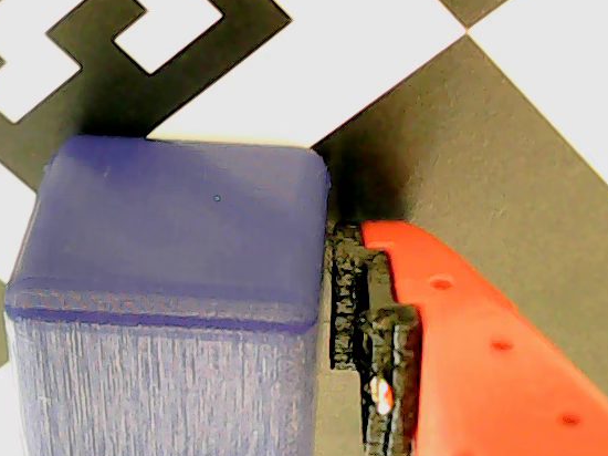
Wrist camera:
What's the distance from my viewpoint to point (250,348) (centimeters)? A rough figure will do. 9 centimeters
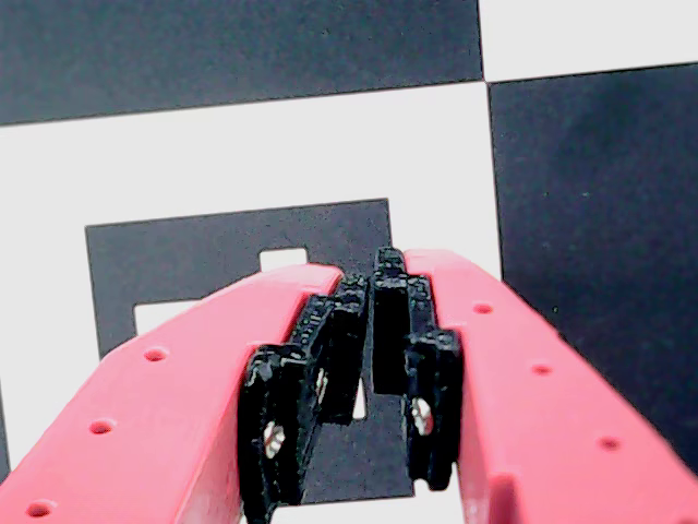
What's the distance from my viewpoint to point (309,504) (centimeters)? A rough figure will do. 8 centimeters
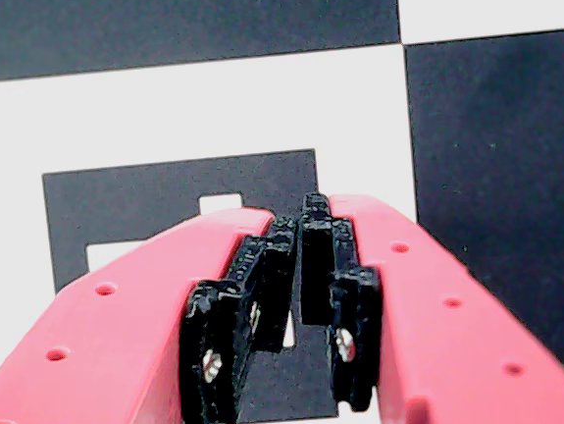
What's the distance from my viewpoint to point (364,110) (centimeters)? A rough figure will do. 14 centimeters
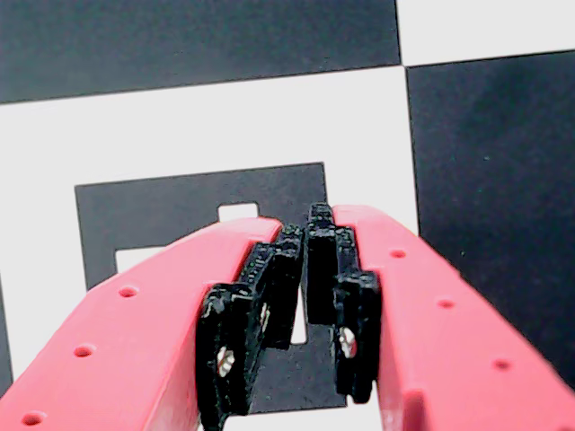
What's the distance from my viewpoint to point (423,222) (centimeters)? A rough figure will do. 8 centimeters
